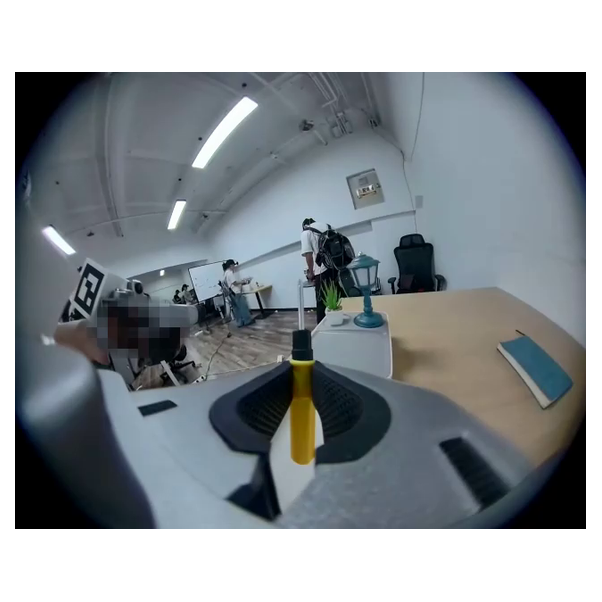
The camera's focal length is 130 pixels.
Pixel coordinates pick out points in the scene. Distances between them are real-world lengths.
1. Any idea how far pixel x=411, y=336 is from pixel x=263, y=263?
Roughly 3.21 m
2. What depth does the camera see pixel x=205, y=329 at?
Roughly 3.27 m
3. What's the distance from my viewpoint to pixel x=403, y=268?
Roughly 1.48 m
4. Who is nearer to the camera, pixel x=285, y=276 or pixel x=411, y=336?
Pixel x=411, y=336
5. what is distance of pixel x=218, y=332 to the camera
Roughly 2.83 m
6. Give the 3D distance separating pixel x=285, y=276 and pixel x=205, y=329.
Roughly 2.74 m
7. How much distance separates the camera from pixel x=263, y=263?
Roughly 3.14 m
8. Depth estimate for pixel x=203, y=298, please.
Roughly 3.02 m
